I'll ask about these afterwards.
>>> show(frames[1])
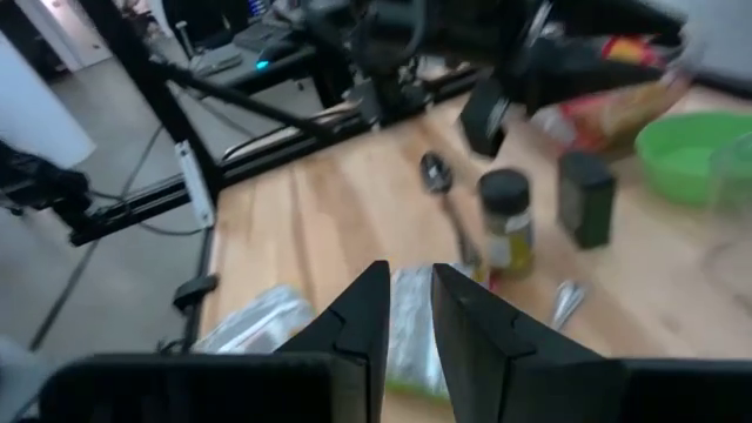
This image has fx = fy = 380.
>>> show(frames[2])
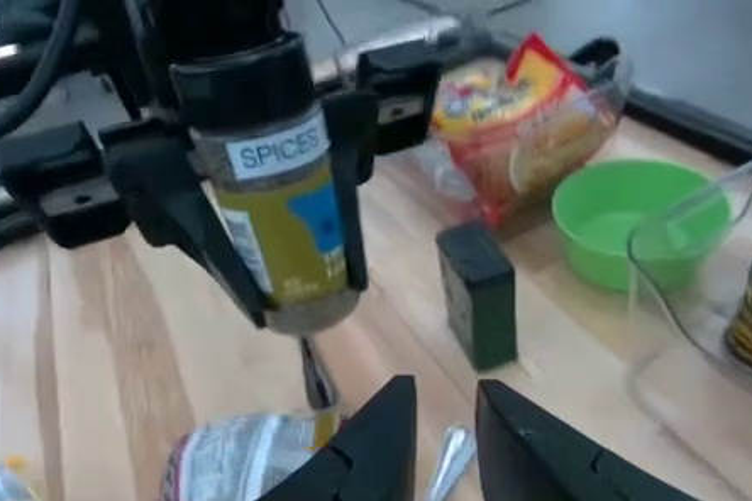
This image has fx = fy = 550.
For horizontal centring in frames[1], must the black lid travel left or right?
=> left
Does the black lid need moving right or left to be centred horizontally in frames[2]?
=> right
